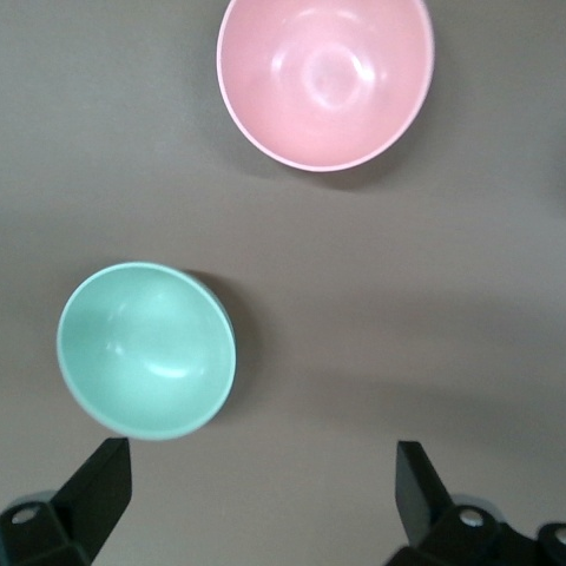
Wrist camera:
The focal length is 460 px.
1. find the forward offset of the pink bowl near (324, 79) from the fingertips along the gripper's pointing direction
It's 18.5 cm.
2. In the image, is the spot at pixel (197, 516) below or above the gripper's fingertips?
The spot at pixel (197, 516) appears below the gripper's fingertips in the image.
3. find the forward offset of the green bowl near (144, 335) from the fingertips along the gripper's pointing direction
It's 22.1 cm.
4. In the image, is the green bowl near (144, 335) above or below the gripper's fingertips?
The green bowl near (144, 335) appears above the gripper's fingertips in the image.
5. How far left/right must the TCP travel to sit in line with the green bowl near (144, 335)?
It comes to 11.6 cm left.
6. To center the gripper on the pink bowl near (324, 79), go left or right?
Right, as far as I can tell.
